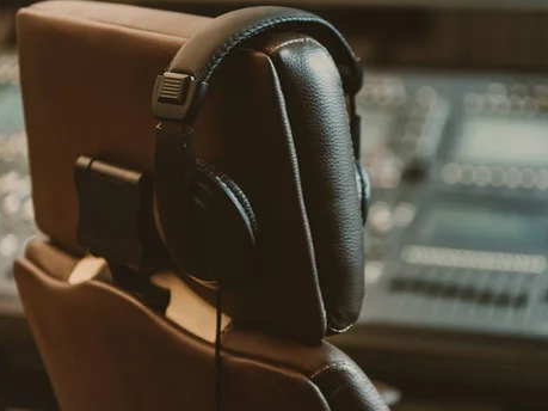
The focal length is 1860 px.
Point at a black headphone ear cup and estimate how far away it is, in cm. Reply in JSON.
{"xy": [221, 231], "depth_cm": 131.7}
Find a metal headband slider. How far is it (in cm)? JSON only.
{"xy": [177, 97], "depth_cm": 128.1}
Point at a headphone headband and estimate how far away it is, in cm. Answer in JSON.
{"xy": [228, 37], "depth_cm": 129.7}
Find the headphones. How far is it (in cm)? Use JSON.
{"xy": [197, 183], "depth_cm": 130.9}
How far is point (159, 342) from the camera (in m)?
1.42
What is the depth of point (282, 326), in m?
1.34
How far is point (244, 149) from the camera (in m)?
1.31
